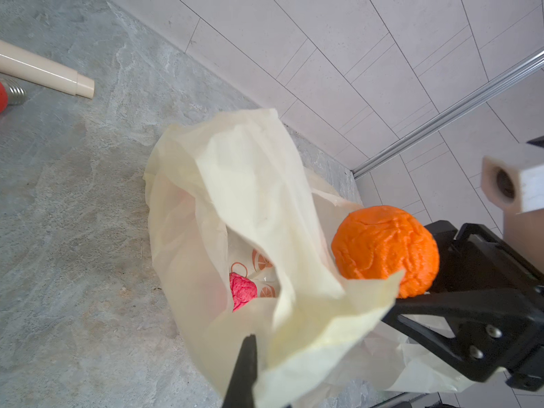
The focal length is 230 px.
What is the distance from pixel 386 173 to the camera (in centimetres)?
98.5

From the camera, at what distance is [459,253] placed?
19.5 cm

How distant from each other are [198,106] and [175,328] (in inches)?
15.45

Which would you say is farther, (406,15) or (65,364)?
(406,15)

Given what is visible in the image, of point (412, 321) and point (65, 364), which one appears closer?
point (412, 321)

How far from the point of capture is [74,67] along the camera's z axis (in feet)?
1.052

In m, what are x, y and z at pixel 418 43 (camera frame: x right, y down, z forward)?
(0.382, -0.396, 0.654)

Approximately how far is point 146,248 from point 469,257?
336mm

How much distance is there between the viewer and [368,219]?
0.179m

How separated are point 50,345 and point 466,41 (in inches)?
39.95

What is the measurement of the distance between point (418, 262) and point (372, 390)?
48.2cm

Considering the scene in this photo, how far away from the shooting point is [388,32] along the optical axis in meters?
0.618

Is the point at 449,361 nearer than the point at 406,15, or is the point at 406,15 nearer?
the point at 449,361

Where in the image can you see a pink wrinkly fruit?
(242, 290)

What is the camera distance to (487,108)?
2.650ft

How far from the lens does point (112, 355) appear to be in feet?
0.725

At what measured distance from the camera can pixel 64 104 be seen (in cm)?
28.9

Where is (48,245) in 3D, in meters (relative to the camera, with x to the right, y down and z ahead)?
(-0.237, 0.041, 0.222)
